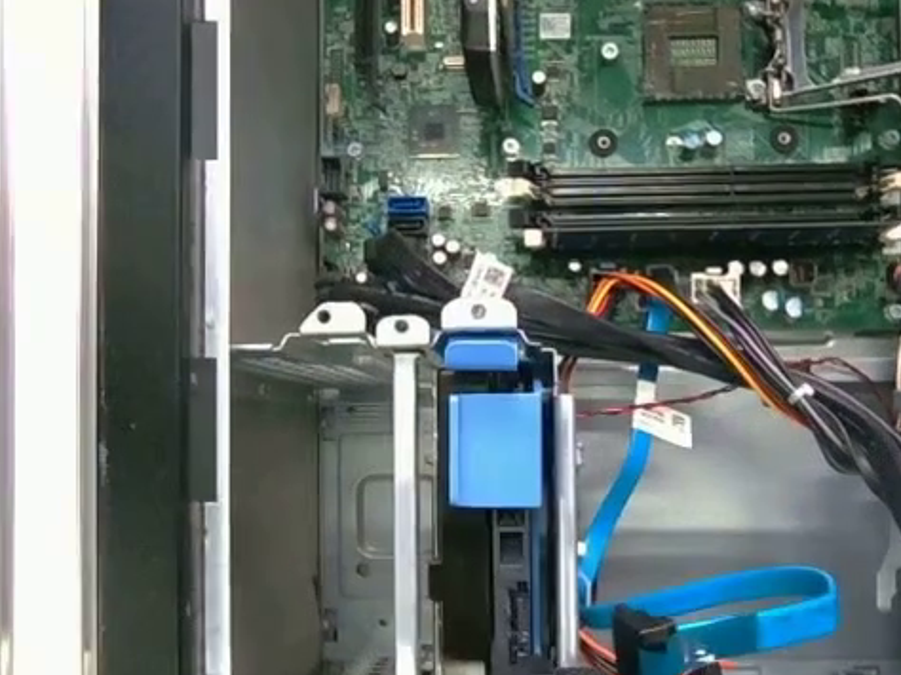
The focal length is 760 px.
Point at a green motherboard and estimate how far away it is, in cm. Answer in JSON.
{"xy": [635, 46], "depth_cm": 31.6}
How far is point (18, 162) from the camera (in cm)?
34.6
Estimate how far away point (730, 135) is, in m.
0.312
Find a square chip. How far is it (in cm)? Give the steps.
Position in the image: (694, 42)
Edges: (645, 53), (740, 50)
Size in the image = sqrt((740 - 645)**2 + (53 - 50)**2) = 95 px
Real size ~ 3.9 cm
Depth = focal length * real size / size in the image = 760 * 3.9 / 95 = 31.2 cm
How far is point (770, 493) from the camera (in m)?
0.326
